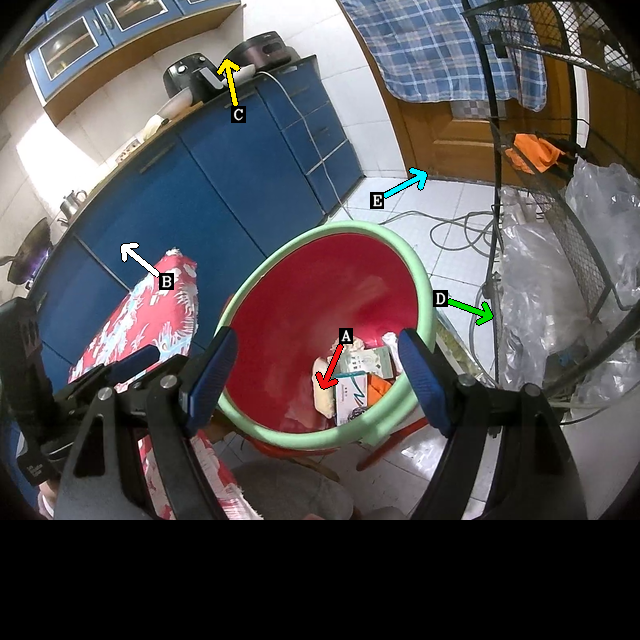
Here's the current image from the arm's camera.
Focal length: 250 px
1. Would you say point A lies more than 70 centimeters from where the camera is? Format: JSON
{"value": false}
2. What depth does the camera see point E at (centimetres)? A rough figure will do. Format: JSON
{"value_cm": 115}
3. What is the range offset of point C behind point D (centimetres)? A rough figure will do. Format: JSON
{"value_cm": 24}
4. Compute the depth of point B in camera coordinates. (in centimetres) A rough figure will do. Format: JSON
{"value_cm": 60}
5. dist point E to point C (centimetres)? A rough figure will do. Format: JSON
{"value_cm": 115}
